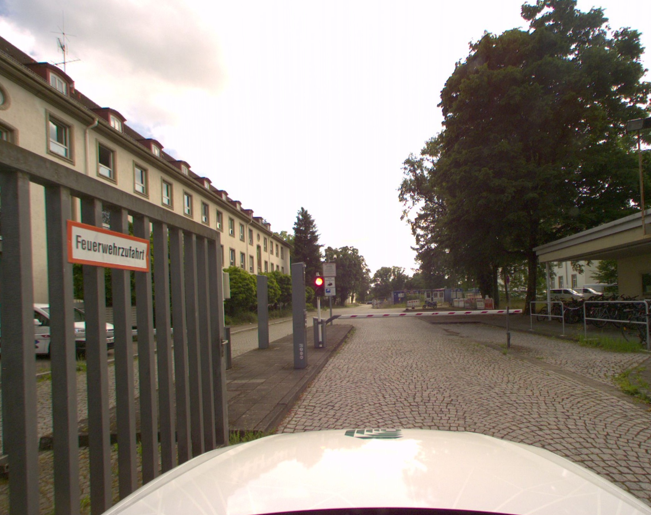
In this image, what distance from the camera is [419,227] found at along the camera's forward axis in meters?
47.8

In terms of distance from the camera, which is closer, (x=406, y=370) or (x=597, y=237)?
(x=406, y=370)

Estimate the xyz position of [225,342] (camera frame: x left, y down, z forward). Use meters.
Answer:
(0.95, 0.82, 3.40)

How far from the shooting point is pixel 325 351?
30.4 feet

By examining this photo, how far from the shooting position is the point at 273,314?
35.7 m

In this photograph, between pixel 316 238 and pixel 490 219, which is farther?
pixel 316 238

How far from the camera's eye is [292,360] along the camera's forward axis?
8.00 meters

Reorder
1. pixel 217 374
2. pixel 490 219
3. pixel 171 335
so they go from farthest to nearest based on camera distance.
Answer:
pixel 490 219 → pixel 217 374 → pixel 171 335

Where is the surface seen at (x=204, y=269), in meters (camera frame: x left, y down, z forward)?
(1.07, 0.12, 3.29)

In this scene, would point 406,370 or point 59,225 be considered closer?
point 59,225

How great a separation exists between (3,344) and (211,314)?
5.81ft

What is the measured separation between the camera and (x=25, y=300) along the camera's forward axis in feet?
5.58

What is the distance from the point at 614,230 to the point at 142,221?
565 inches

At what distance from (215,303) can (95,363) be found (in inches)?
56.5

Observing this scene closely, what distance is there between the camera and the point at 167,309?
2681 millimetres

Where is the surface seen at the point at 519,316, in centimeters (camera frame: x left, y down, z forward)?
(-1192, 355, 1951)

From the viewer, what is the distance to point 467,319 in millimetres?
20815

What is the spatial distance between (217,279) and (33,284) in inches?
70.1

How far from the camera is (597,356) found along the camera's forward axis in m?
6.77

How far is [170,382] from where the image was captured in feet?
8.49

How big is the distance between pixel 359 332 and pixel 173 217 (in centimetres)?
1373

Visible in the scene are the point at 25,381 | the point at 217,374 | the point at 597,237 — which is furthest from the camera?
the point at 597,237

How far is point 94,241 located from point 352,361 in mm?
6918
